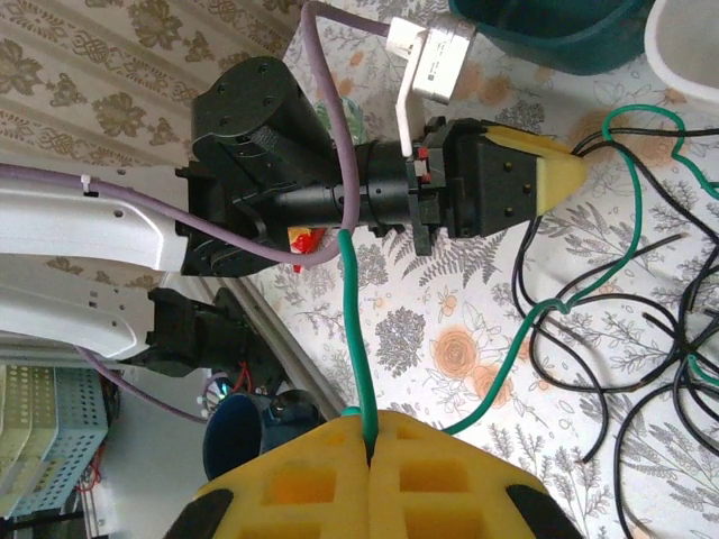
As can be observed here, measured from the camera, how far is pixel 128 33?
0.61m

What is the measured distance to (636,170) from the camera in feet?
0.95

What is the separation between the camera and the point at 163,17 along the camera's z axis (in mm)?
619

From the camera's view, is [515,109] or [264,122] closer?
[264,122]

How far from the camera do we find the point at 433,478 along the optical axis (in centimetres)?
7.2

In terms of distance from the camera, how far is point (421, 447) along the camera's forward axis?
0.243 feet

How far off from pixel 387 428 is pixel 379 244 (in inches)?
14.34

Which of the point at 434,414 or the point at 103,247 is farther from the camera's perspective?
the point at 434,414

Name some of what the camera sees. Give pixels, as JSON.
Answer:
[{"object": "green cable", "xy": [353, 327]}]

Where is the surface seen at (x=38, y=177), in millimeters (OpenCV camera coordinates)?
(-192, -54, 256)

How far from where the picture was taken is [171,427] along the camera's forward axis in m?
0.66

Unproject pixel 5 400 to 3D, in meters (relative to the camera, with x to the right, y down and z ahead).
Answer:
(-0.553, 0.203, 0.670)

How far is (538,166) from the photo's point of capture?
241 millimetres

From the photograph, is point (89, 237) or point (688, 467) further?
point (89, 237)

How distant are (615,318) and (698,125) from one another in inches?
5.17

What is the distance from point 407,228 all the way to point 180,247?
210 mm

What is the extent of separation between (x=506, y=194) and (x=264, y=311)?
1.243 ft

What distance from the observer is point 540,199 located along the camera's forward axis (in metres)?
0.25
